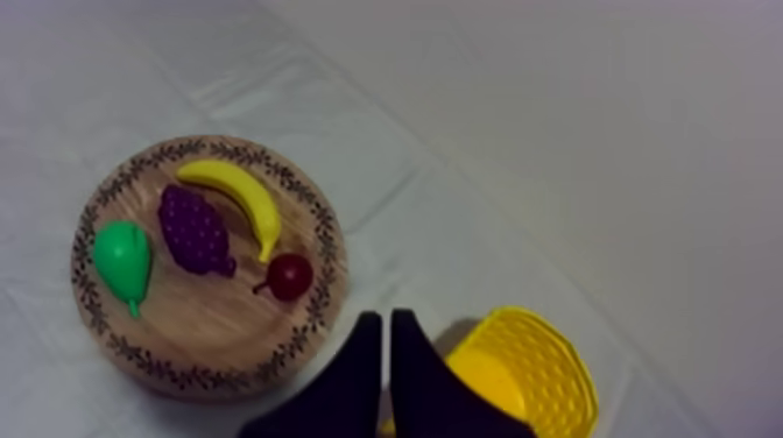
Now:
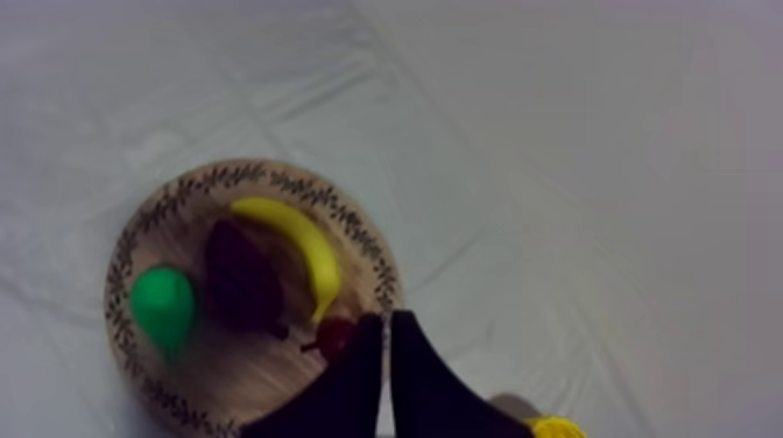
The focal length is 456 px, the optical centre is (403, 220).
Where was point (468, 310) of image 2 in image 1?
[409, 241]
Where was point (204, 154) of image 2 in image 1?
[151, 140]
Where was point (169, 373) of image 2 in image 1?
[131, 325]
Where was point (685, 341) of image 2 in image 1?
[632, 233]
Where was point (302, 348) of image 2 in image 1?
[254, 290]
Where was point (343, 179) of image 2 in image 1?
[274, 146]
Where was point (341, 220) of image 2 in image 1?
[276, 175]
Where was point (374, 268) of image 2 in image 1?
[311, 211]
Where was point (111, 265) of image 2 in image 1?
[76, 237]
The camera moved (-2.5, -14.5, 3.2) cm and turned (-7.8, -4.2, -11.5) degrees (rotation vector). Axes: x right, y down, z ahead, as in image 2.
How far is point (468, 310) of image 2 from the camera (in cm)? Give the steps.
Same point in image 1: (409, 241)
Lens distortion: small
With the camera's turn undone = (409, 241) rotated by (7.8, 4.2, 11.5) degrees = (444, 183)
Shift in y = 183 - 310 = -127 px
Pixels from centre = 183 - 220 = -37 px
Depth = (focal length * move down - pixels from centre * move ahead) / shift = (456 * (-14.5) - (-37) * 3.2) / (-127) = (-6612 - (-118.4)) / (-127) = -6493.6 / (-127) = 51.1 cm
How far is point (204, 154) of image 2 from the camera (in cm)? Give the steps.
Same point in image 1: (151, 140)
Lens distortion: too large to triangulate
Estimated depth ~ 44.1 cm
